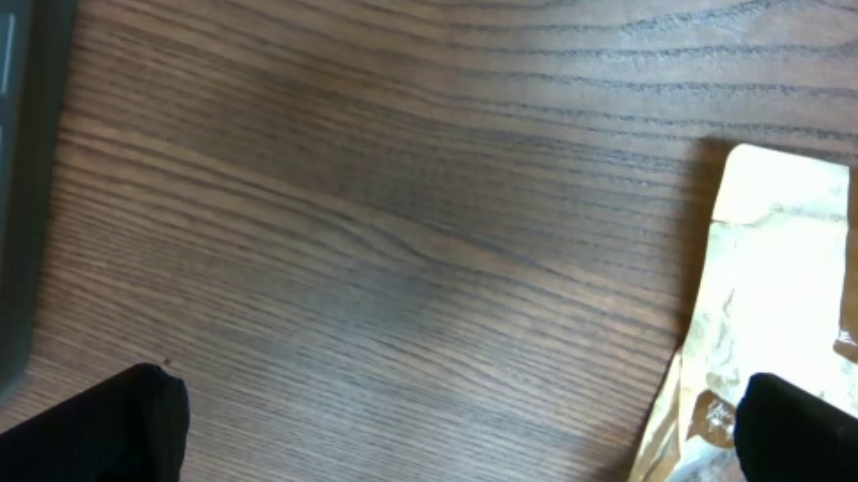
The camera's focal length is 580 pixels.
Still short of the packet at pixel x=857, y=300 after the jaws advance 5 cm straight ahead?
yes
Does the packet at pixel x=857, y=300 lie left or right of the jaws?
right
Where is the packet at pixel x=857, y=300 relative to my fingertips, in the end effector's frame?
13.3 cm to the right; 4.3 cm down; 8.5 cm forward
